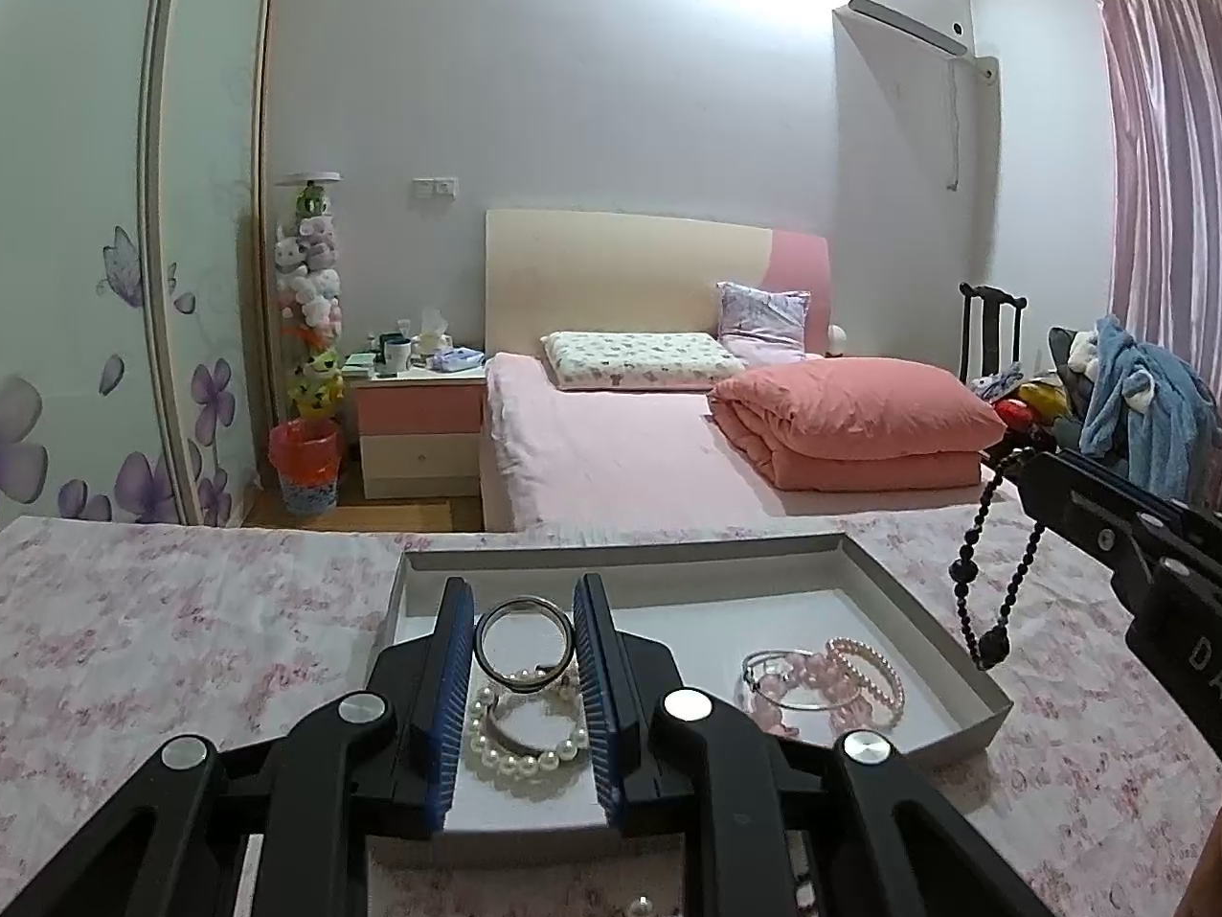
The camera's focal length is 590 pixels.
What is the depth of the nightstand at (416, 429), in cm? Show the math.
Actual span ≈ 46.2 cm
Edge pixels: (415, 368), (419, 496)
Apparent span = sqrt((419 - 415)^2 + (496 - 368)^2) = 128 px
Distance = focal length * actual span / apparent span = 590 * 46.2 / 128 = 213.0 cm
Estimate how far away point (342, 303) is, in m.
2.16
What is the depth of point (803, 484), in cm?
123.4
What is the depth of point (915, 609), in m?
0.31
